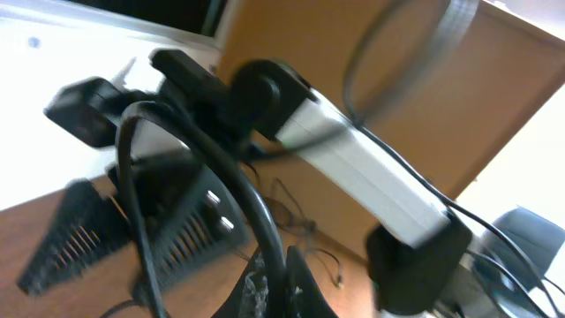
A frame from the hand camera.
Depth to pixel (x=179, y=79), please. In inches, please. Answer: 10.5
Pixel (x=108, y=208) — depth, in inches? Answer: 9.0
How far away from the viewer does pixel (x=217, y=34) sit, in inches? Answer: 37.0
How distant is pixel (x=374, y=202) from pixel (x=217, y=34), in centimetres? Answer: 85.2
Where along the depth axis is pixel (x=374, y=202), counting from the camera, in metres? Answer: 0.287
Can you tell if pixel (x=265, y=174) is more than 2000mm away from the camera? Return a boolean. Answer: false
